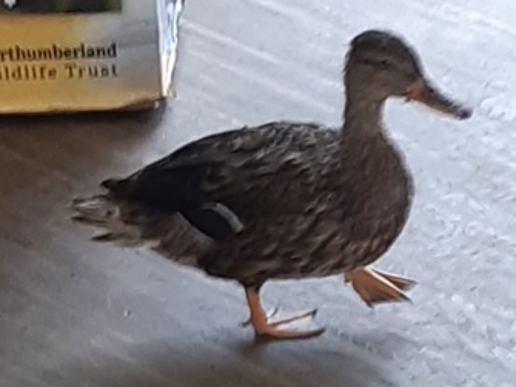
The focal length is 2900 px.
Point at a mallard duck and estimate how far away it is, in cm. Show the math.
Position in the image: (285, 195)
Endpoints: (100, 241), (467, 114)
Span in pixels = sqrt((467 - 100)**2 + (241 - 114)**2) = 388 px
Physical span ~ 35.0 cm
Depth = focal length * physical span / span in pixels = 2900 * 35.0 / 388 = 261.6 cm
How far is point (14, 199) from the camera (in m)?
2.880
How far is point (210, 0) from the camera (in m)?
3.206
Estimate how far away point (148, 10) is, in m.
3.002
